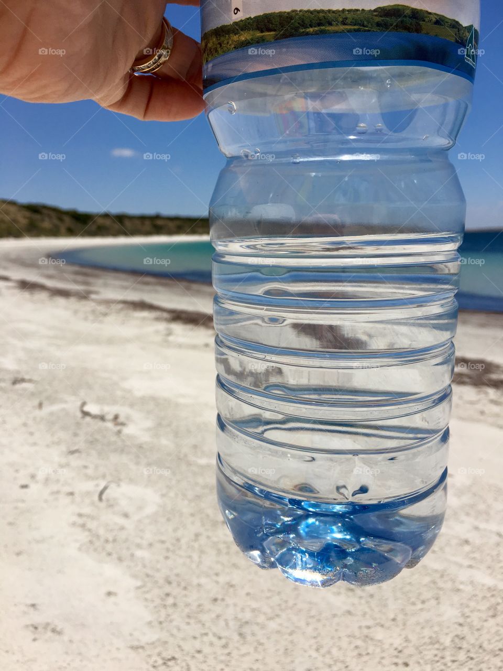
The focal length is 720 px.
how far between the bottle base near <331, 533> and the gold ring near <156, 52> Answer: 0.162 m
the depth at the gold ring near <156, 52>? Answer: 0.235 m
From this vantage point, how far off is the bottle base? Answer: 0.220 m
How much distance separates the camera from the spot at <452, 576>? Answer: 0.291 m
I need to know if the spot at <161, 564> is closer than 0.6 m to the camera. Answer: yes
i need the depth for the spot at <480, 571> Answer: 0.295 m
